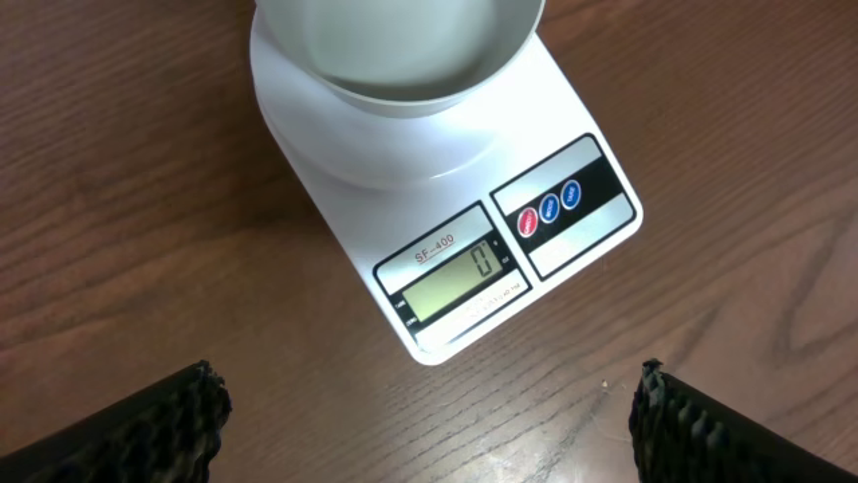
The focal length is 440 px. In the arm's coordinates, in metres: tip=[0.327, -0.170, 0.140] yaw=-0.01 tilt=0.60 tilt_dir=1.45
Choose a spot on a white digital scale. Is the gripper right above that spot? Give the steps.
White digital scale: pixel (475, 196)
Going straight down, the gripper lands at: (409, 343)
Error right in the picture ~ 0.032 m
Error up in the picture ~ 0.075 m
Picture right, in the arm's axes = (cos(yaw), sin(yaw)) = (cos(-0.01), sin(-0.01)) = (1.000, -0.010)
Picture up, in the arm's axes = (-sin(yaw), cos(yaw)) = (0.010, 1.000)
Move = error right * picture right + error up * picture up = 0.032 * (1.000, -0.010) + 0.075 * (0.010, 1.000) = (0.033, 0.075) m
Goal = tip + move = (0.327, -0.170) + (0.033, 0.075) = (0.360, -0.095) m
Distance to move = sqrt(0.033**2 + 0.075**2) = 0.082 m
Lined up (within 0.02 m)? 0.082 >= 0.02, so no
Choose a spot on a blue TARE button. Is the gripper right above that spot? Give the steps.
Blue TARE button: pixel (550, 205)
Going straight down, the gripper lands at: (409, 343)
Error right in the picture ~ 0.073 m
Error up in the picture ~ 0.073 m
Picture right, in the arm's axes = (cos(yaw), sin(yaw)) = (cos(-0.01), sin(-0.01)) = (1.000, -0.010)
Picture up, in the arm's axes = (-sin(yaw), cos(yaw)) = (0.010, 1.000)
Move = error right * picture right + error up * picture up = 0.073 * (1.000, -0.010) + 0.073 * (0.010, 1.000) = (0.074, 0.072) m
Goal = tip + move = (0.327, -0.170) + (0.074, 0.072) = (0.401, -0.098) m
Distance to move = sqrt(0.074**2 + 0.072**2) = 0.103 m
Lined up (within 0.02 m)? 0.103 >= 0.02, so no
